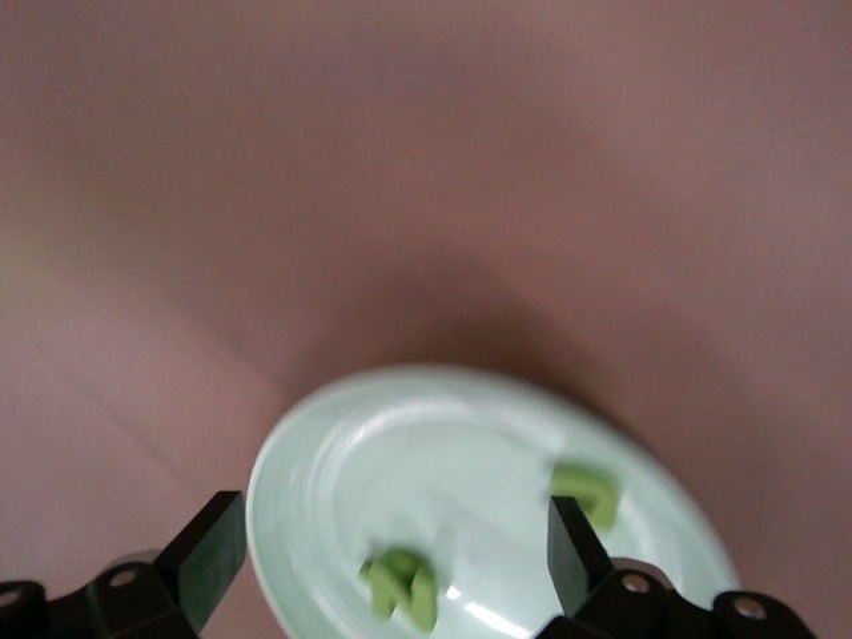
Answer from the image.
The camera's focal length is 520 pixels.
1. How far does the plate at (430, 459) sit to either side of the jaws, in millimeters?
Best guess: 10 millimeters to the right.
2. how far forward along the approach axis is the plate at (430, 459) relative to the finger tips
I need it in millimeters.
Around 41 millimeters forward.
